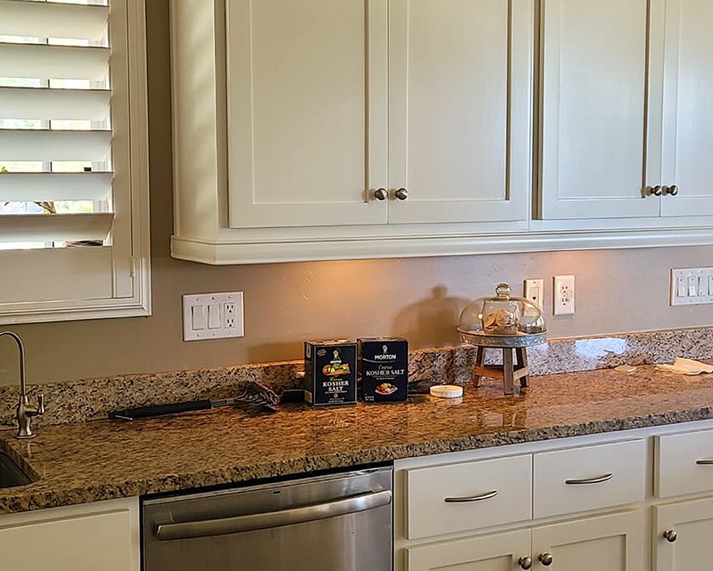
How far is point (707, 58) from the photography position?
3.03 m

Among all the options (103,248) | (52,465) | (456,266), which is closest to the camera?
(52,465)

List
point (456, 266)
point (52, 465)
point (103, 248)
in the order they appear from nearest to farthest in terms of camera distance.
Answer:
point (52, 465) → point (103, 248) → point (456, 266)

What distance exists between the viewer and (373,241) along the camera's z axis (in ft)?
8.56

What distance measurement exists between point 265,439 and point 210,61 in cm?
85

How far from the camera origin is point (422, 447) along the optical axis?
2419mm

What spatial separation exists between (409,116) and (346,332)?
646 millimetres

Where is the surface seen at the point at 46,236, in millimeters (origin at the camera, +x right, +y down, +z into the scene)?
(-722, -113, 2555)

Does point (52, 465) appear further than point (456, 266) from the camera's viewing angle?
No

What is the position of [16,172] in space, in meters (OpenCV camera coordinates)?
(-0.77, -0.26, 2.50)

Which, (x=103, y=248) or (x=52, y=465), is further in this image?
(x=103, y=248)

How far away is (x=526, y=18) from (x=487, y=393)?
0.98 meters

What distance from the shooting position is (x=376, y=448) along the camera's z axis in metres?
2.38

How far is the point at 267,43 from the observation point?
245cm

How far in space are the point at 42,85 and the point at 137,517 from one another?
105 cm

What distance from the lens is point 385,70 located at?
2.58m

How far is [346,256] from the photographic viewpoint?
8.46 ft

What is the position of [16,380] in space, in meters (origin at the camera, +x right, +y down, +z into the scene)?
(-0.80, 0.22, 2.58)

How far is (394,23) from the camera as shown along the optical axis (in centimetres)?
258

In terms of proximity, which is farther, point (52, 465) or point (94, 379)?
point (94, 379)

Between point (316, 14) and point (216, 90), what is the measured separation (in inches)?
11.6

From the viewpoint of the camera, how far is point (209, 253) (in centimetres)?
247

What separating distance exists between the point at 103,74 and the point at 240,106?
38 cm
